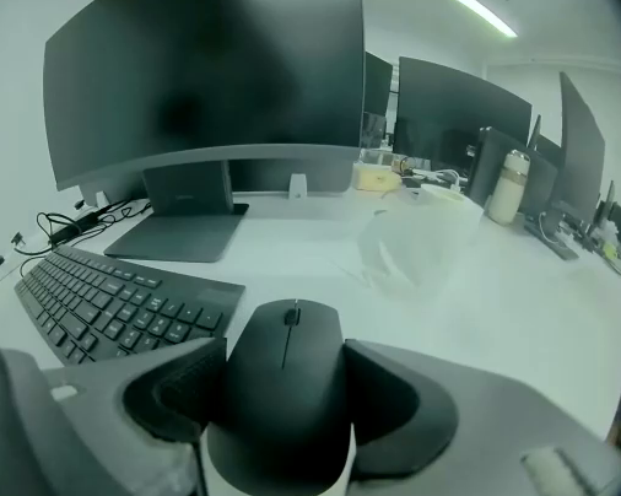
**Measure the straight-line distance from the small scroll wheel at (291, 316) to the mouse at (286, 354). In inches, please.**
about 1.0 inches

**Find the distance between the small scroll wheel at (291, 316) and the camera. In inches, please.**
about 4.6 inches

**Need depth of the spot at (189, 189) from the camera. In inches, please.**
about 10.7 inches

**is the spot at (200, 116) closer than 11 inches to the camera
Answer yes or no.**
yes

